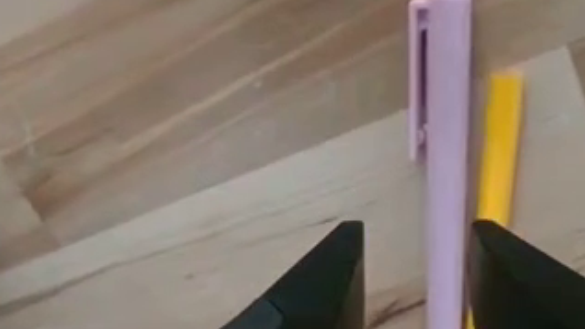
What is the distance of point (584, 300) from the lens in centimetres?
6.9

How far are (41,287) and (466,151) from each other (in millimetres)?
128

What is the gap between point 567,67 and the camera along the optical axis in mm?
125

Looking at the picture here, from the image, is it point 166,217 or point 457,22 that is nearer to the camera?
point 457,22

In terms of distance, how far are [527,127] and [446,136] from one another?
19 millimetres

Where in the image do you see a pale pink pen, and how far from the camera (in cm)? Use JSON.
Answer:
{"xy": [446, 181], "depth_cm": 14.0}

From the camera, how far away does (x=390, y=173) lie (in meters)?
0.14

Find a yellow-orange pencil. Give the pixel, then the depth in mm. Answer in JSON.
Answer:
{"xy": [499, 157], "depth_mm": 134}

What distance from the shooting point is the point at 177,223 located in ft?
0.54

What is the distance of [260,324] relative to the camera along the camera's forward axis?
0.07m

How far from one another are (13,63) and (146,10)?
0.129 ft

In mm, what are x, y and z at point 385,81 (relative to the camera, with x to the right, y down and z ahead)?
(22, -19, 136)

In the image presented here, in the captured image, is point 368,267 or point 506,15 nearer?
point 506,15

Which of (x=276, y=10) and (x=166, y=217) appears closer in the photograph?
(x=276, y=10)

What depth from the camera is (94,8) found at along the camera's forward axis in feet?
0.48

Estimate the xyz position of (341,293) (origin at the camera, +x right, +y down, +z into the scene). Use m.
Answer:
(0.006, 0.016, 0.075)

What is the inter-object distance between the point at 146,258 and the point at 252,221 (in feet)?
0.11

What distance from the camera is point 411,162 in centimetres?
14.2

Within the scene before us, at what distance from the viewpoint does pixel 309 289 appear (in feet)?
0.25
